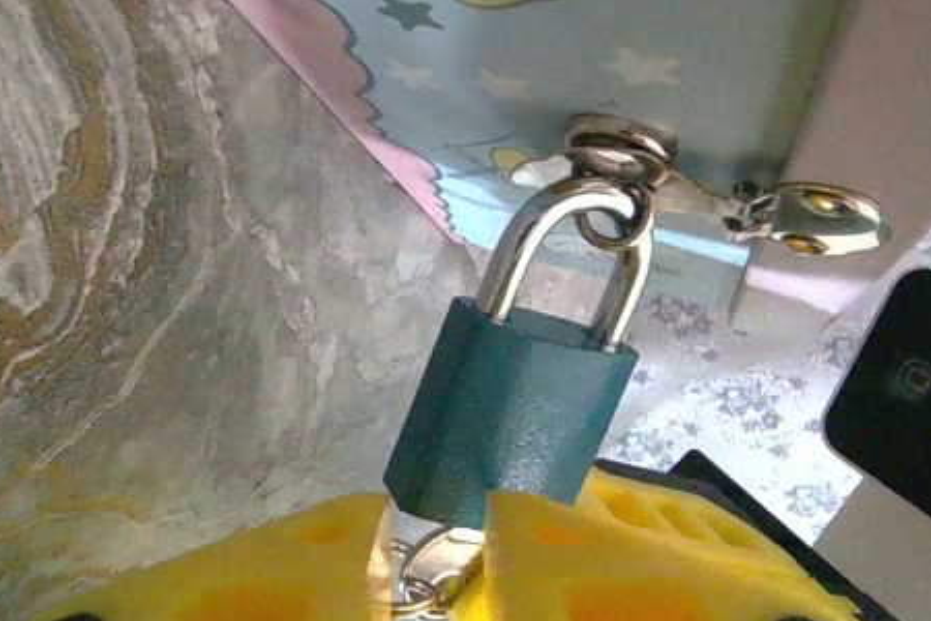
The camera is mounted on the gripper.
For the silvery key seen at (421, 578), what's the left/right correction for the gripper, in centimeters? 0.2 centimeters to the left.
Please give the horizontal and the vertical move that line up the jaws with the padlock seen at (514, 404). Answer in centimeters. 0.8 centimeters to the right, 1.6 centimeters up.
